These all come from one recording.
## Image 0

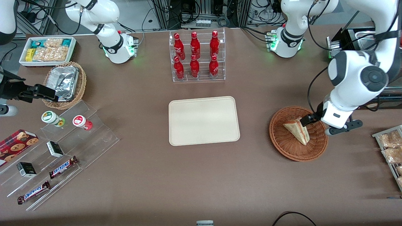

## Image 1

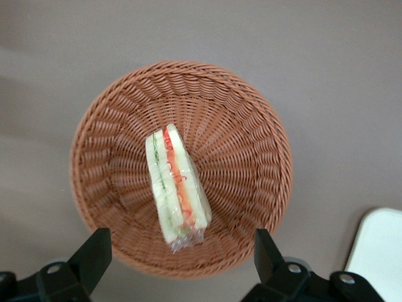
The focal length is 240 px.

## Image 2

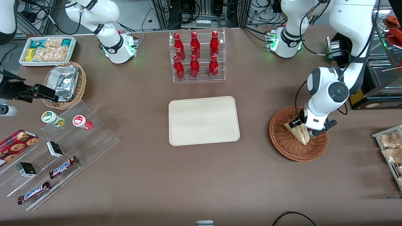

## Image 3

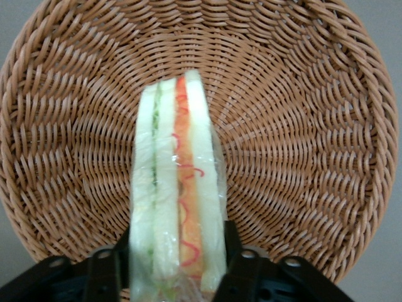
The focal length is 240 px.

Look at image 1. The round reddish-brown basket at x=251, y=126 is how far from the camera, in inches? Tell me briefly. 13.3 in, roughly.
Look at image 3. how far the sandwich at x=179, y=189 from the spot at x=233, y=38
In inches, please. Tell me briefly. Looks like 5.4 in.
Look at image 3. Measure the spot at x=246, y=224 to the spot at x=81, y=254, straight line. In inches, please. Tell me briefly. Close to 5.8 in.
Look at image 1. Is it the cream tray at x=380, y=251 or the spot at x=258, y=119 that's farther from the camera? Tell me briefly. The cream tray at x=380, y=251 is further away.
